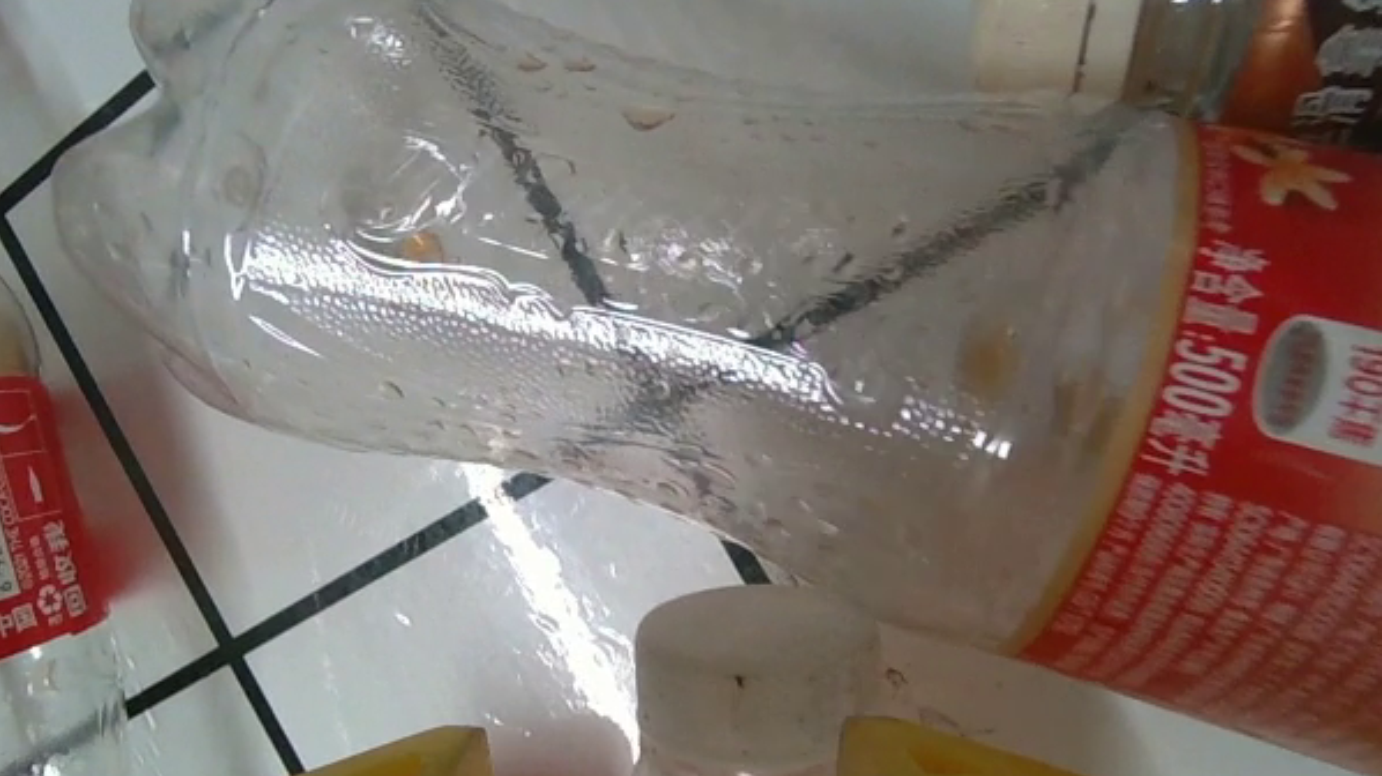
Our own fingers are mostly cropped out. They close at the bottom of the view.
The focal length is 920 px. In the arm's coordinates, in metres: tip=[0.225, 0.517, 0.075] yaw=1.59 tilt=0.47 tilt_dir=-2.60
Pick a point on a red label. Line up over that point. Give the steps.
Red label: at (1256, 481)
Where the gripper would land: (746, 618)
Offset right in the picture ≈ 0.052 m
Offset up in the picture ≈ 0.030 m
Picture right, in the arm's axes = (cos(yaw), sin(yaw)) = (cos(1.59), sin(1.59)) = (-0.019, 1.000)
Picture up, in the arm's axes = (-sin(yaw), cos(yaw)) = (-1.000, -0.019)
Move = offset right × picture right + offset up × picture up = 0.052 × (-0.019, 1.000) + 0.030 × (-1.000, -0.019) = (-0.031, 0.051) m
New position = tip + move = (0.225, 0.517) + (-0.031, 0.051) = (0.194, 0.568) m
Distance to move = √((-0.031)² + 0.051²) = 0.060 m
Lined up before the move (within 0.02 m)? 0.060 ≥ 0.02, so no
